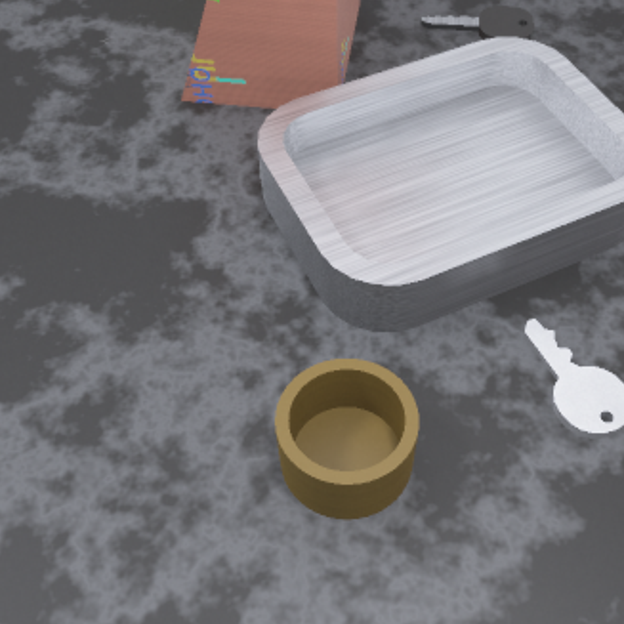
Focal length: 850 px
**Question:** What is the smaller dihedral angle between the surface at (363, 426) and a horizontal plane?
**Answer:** 0°

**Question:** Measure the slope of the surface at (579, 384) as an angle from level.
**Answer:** 0°

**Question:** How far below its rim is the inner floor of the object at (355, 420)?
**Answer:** 2.1 centimeters

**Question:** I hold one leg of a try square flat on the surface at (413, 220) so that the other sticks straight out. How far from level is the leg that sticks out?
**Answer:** 90°

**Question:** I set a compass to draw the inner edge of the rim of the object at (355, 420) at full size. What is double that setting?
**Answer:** 3.2 centimeters

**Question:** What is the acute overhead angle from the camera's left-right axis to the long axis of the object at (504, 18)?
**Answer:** 7°

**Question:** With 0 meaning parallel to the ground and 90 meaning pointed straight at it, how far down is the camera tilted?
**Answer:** 53°

